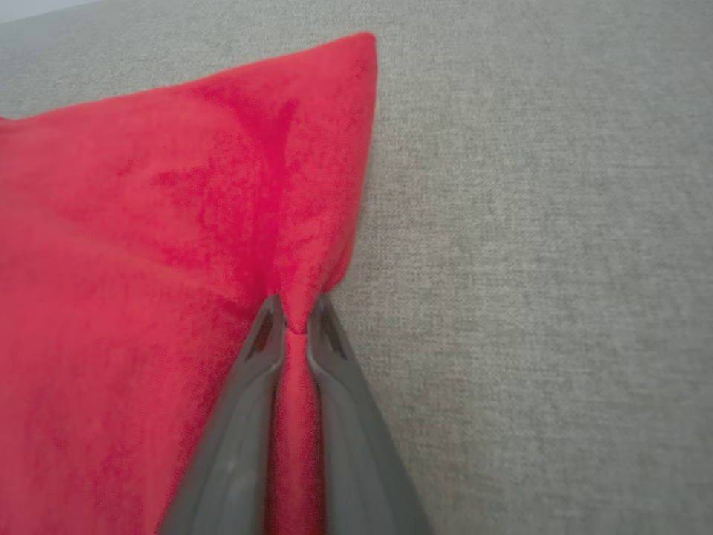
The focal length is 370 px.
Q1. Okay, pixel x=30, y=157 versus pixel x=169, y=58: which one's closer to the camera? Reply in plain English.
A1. Looks like pixel x=30, y=157.

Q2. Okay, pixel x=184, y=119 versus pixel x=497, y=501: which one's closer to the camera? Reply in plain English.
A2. Looks like pixel x=497, y=501.

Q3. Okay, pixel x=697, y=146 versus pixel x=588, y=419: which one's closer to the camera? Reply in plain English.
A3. Looks like pixel x=588, y=419.

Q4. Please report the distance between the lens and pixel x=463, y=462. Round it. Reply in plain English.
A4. The depth is 8 cm.

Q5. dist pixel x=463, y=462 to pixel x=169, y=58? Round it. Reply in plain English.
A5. Looks like 22 cm.

